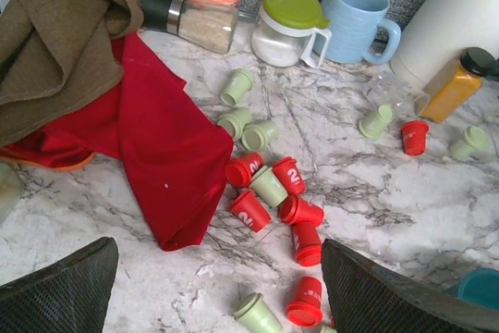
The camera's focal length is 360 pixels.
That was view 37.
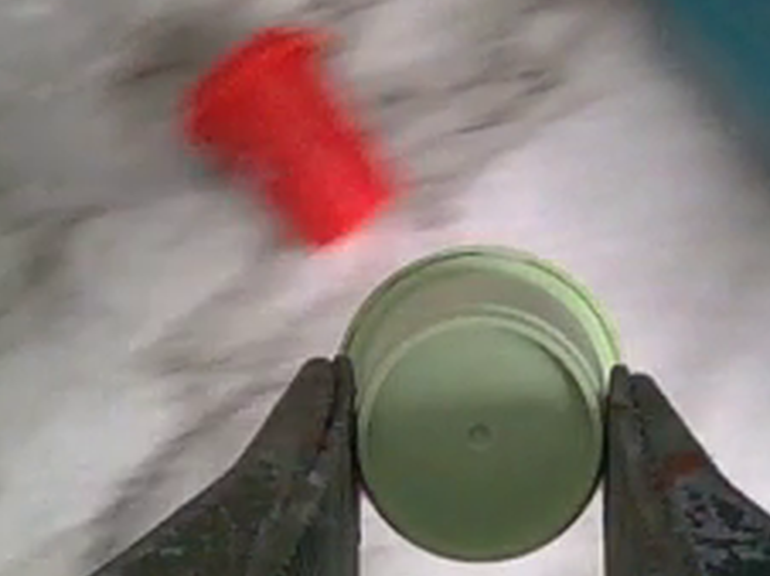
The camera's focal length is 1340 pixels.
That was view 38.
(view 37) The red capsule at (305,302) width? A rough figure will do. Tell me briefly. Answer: 0.03 m wide.
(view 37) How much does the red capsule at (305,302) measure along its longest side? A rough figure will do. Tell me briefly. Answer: 0.05 m end to end.
